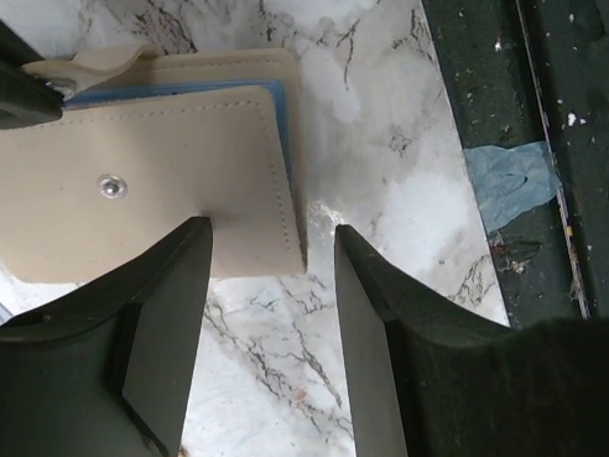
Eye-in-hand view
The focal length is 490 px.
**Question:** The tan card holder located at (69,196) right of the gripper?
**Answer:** No.

